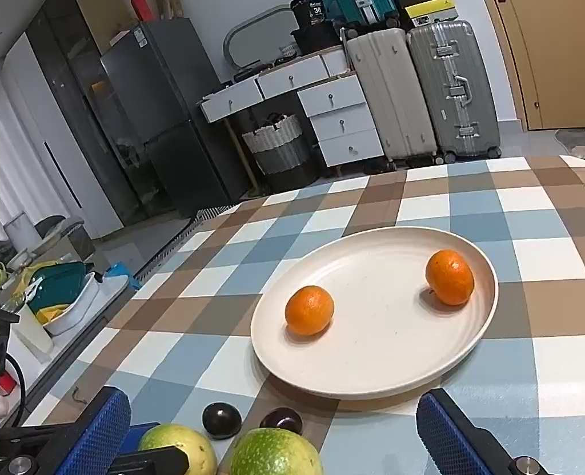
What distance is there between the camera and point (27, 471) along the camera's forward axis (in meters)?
0.05

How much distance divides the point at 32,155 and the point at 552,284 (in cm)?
385.2

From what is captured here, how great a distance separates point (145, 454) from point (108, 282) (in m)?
0.85

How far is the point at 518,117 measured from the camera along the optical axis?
180.9cm

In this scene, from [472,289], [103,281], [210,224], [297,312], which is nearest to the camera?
[472,289]

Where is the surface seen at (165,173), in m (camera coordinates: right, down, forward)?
(-0.896, -0.478, 2.379)

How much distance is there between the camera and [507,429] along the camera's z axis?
5.79 inches

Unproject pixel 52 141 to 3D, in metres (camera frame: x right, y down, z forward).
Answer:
(-2.218, -1.015, 2.675)

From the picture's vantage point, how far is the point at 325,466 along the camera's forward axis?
0.561 feet

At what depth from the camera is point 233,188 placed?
2.33 metres

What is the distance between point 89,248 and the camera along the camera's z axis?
1.75 m

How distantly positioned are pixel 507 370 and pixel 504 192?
0.902ft

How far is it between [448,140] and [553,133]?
830 millimetres

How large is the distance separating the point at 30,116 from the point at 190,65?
6.157 feet

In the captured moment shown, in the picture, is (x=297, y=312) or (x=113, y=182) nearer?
(x=297, y=312)

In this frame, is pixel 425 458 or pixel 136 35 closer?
pixel 425 458

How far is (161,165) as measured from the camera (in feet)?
7.70

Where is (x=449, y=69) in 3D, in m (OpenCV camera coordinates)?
(0.751, -0.839, 1.439)

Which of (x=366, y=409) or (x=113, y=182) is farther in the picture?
(x=113, y=182)

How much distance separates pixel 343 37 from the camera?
5.327 feet

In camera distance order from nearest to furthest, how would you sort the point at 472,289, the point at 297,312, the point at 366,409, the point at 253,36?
the point at 366,409 → the point at 472,289 → the point at 297,312 → the point at 253,36

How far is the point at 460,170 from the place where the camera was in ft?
1.57

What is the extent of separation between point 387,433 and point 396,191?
14.42 inches
